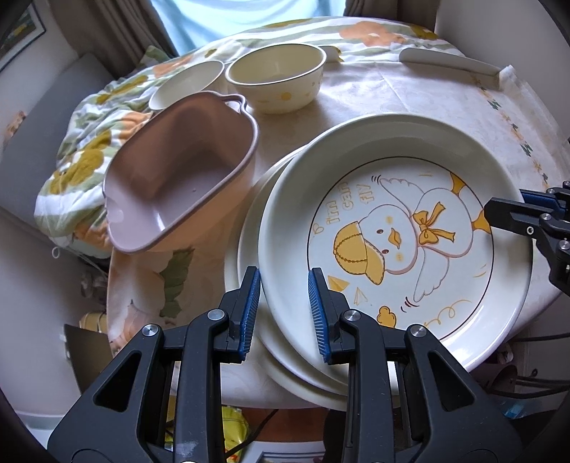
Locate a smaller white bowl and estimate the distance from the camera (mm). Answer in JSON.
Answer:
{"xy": [184, 84], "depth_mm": 268}

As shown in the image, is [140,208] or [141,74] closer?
[140,208]

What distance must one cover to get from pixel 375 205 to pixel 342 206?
24 millimetres

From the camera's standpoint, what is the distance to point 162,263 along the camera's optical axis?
19.4cm

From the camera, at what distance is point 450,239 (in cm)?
12.7

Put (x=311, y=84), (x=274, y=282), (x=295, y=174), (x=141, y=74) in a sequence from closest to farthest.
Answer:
(x=274, y=282)
(x=295, y=174)
(x=311, y=84)
(x=141, y=74)

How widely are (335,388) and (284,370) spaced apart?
29 mm

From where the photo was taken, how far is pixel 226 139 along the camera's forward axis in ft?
0.697

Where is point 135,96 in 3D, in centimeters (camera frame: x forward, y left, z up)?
(68.0, 67.1, 59.2)

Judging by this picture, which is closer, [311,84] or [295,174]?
[295,174]

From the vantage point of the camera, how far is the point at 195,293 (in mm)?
179

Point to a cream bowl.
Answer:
(277, 77)

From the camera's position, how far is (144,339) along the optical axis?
0.200 ft

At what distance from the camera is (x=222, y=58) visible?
0.693m

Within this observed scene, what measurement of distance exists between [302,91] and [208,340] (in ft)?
0.778

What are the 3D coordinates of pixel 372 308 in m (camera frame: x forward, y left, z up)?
(0.125, -0.054, -0.048)

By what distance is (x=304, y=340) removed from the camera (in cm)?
9.8

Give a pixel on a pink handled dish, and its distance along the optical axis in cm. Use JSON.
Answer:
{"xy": [177, 185], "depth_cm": 23.0}

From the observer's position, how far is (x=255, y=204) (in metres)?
0.151

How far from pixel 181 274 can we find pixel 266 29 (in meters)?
1.214
